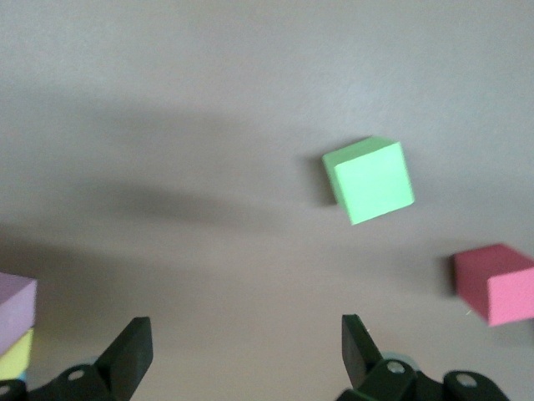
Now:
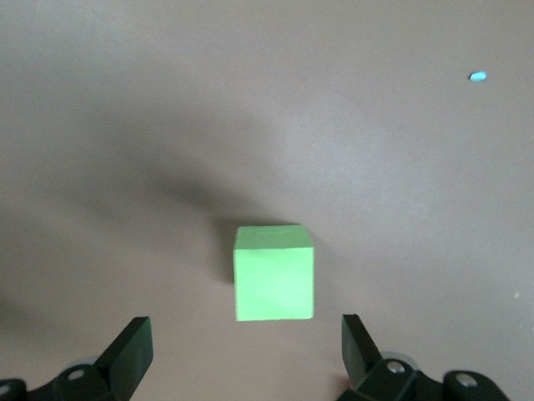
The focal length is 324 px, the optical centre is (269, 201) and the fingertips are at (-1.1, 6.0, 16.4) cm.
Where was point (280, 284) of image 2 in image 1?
[380, 181]
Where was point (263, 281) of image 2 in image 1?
[365, 183]
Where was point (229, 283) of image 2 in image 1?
[332, 204]
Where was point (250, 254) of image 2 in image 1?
[348, 165]
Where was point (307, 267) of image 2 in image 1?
[399, 160]
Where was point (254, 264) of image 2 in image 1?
[353, 172]
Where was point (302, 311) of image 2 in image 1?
[404, 199]
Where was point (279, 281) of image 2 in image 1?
[378, 179]
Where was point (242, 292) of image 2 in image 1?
[350, 200]
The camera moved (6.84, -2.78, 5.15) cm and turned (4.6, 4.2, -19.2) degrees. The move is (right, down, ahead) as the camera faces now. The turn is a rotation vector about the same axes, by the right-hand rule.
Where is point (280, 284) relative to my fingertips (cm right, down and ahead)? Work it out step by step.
Same point in image 1: (380, 181)
Lens distortion: small
With the camera's turn undone = (380, 181) rotated by (-4.6, -4.2, 19.2) degrees = (351, 240)
Shift in x = 351 - 280 = 71 px
Pixels from centre = 351 - 269 = 82 px
Depth = (focal length * move right - pixels from centre * move ahead) / shift = (324 * 6.84 - 82 * 5.15) / 71 = (2216.16 - 422.3) / 71 = 1793.86 / 71 = 25.3 cm
Right of the camera = (x - centre x) * depth / focal length = (280 - 269) * 25.3 / 324 = 0.9 cm
Down from the camera = (y - centre y) * depth / focal length = (284 - 201) * 25.3 / 324 = 6.5 cm
From the fingertips = (right, down, depth) - fingertips = (0.9, 6.5, 25.3) - (-1.1, 6.0, 16.4) = (2.0, 0.5, 8.9) cm
Between the fingers? no
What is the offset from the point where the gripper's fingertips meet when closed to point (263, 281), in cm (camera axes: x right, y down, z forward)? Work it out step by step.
Same point in image 1: (365, 183)
Lens distortion: small
With the camera's turn undone = (365, 183) rotated by (-4.6, -4.2, 19.2) degrees = (337, 237)
Shift in x = 337 - 263 = 74 px
Pixels from centre = 337 - 269 = 68 px
Depth = (focal length * move right - pixels from centre * move ahead) / shift = (324 * 6.84 - 68 * 5.15) / 74 = (2216.16 - 350.2) / 74 = 1865.96 / 74 = 25.2 cm
Right of the camera = (x - centre x) * depth / focal length = (263 - 269) * 25.2 / 324 = -0.5 cm
Down from the camera = (y - centre y) * depth / focal length = (281 - 201) * 25.2 / 324 = 6.2 cm
From the fingertips = (right, down, depth) - fingertips = (-0.5, 6.2, 25.2) - (-1.1, 6.0, 16.4) = (0.6, 0.2, 8.8) cm
Between the fingers? no
